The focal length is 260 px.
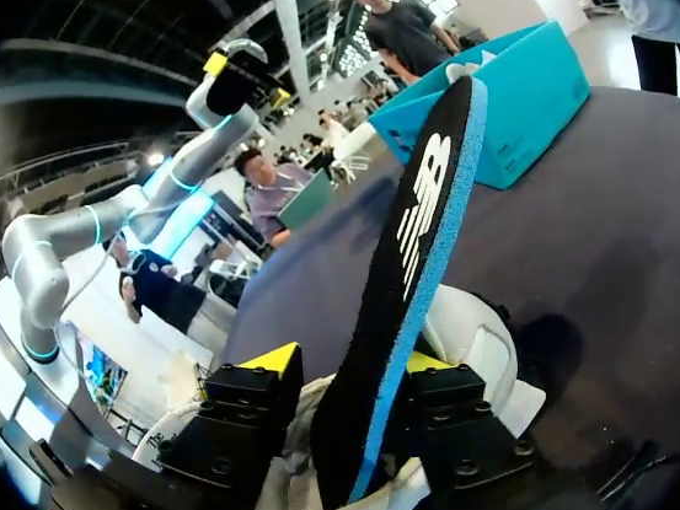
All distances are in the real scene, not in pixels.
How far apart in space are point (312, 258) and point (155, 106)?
6.093 metres

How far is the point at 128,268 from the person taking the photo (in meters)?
1.347

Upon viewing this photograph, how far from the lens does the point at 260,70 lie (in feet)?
1.017

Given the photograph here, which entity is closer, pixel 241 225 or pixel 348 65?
pixel 241 225

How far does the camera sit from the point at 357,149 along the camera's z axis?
210.9cm

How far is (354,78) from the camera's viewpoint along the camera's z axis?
19.590ft

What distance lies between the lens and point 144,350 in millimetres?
2256

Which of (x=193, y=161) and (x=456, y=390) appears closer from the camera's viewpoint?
(x=456, y=390)

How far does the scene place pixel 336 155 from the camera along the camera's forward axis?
7.142 ft

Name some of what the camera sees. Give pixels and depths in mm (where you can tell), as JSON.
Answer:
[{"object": "shoe", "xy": [477, 342], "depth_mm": 92}, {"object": "insole", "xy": [410, 257]}]

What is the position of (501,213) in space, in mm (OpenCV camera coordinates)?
(178, -46, 244)

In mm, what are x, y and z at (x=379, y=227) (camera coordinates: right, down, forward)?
(68, -46, 440)

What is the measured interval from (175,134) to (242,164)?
5431 mm

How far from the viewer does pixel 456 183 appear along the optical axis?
0.190 feet

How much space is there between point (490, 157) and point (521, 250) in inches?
4.59

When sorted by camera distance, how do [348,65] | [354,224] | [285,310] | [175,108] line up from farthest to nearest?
1. [348,65]
2. [175,108]
3. [354,224]
4. [285,310]

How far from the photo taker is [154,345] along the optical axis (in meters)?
2.411

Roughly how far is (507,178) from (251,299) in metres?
0.690
